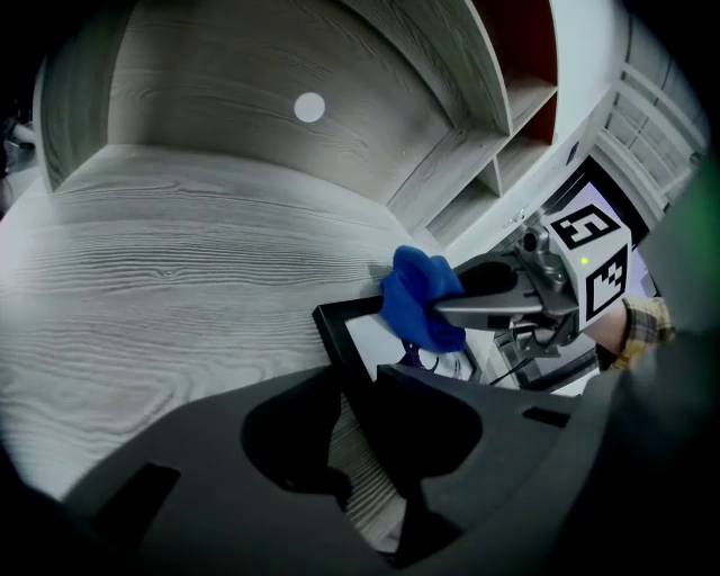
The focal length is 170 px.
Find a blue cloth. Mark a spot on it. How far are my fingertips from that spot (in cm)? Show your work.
Where the fingertips would meet: pixel (371, 364), depth ≈ 11.0 cm
Blue cloth: pixel (421, 279), depth ≈ 15.9 cm
Forward = object depth - fingertip depth = 15.9 - 11.0 = 4.9 cm
Right of the fingertips ≈ 5.2 cm
Down from the fingertips ≈ -6.0 cm
Distance = sqrt(forward^2 + right^2 + down^2) = sqrt(4.9^2 + 5.2^2 + (-6.0)^2) = 9.3 cm
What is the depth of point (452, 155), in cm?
31.2
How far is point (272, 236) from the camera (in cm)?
14.8
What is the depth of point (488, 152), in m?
0.254
